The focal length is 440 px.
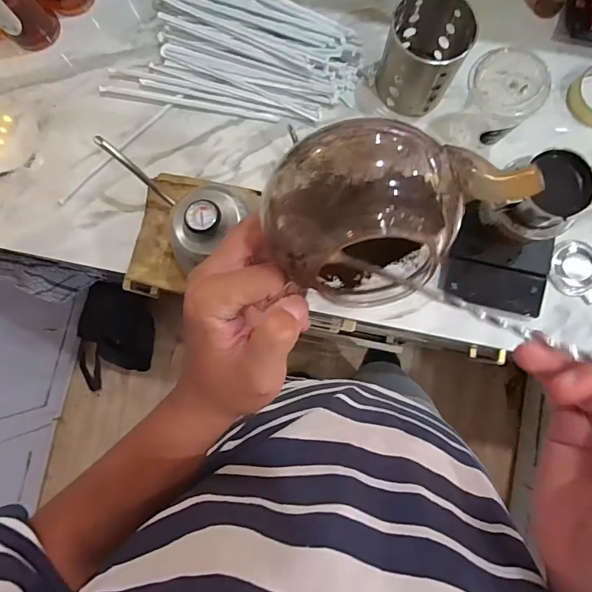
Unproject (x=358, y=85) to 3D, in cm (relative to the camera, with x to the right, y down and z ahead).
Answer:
(8.9, -29.9, 61.0)

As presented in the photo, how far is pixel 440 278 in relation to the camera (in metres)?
0.582

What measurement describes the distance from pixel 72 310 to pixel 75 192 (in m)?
0.802

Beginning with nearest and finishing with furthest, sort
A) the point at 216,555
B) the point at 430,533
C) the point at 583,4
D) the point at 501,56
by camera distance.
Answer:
the point at 216,555, the point at 430,533, the point at 501,56, the point at 583,4

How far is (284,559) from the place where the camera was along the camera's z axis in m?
0.226

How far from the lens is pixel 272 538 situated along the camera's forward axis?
0.792 feet

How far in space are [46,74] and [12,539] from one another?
2.030 feet

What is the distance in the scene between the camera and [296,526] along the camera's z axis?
0.250 meters

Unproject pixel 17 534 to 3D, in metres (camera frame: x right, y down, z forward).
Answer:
(-0.178, 0.153, 0.301)

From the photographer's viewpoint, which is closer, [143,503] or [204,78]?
[143,503]

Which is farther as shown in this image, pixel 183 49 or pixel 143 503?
pixel 183 49

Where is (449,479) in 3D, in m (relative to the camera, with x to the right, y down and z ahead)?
(0.107, 0.127, 0.310)

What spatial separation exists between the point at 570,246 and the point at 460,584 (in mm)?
514

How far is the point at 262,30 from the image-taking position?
23.28 inches

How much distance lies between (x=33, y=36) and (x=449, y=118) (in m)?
0.589

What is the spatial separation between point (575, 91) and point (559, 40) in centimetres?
9.0

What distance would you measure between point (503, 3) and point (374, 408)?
62.7cm

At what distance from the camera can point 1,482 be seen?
1.198 metres

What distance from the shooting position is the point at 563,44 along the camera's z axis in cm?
61.1

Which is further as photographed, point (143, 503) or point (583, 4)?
point (583, 4)

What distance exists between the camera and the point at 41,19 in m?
0.602

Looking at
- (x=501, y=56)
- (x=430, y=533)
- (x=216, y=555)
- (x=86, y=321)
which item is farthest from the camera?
(x=86, y=321)

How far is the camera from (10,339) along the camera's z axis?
3.522 ft
